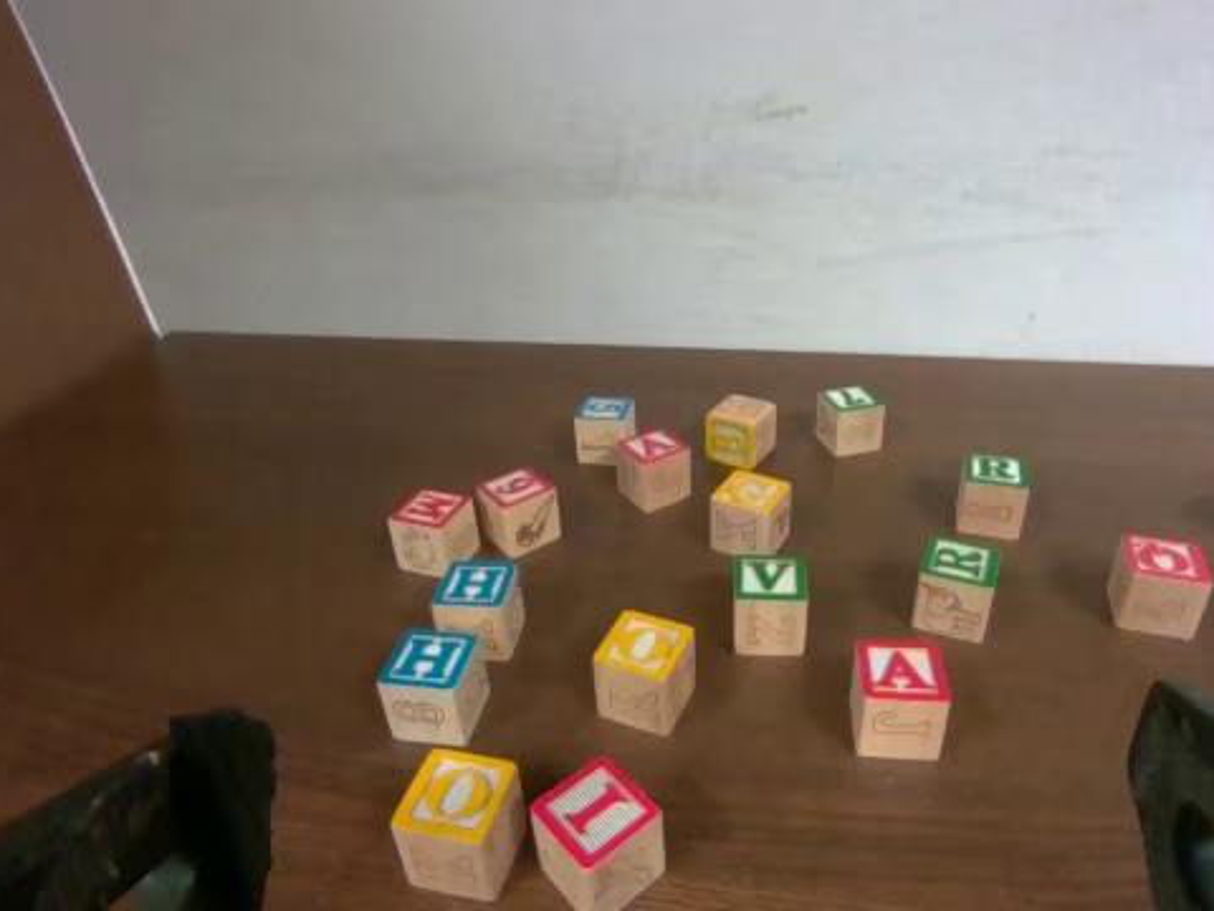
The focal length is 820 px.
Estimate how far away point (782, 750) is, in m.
0.306
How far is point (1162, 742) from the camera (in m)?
0.087
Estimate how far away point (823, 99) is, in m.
0.536
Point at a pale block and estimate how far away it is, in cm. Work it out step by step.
Position in the image: (459, 823)
Opposite edges: (396, 812), (521, 835)
Span in the image = √((521 − 396)² + (835 − 812)²) = 127 px
True span ≈ 4.0 cm
Depth = focal length × true span ÷ span in the image = 820 × 4.0 ÷ 127 = 25.8 cm
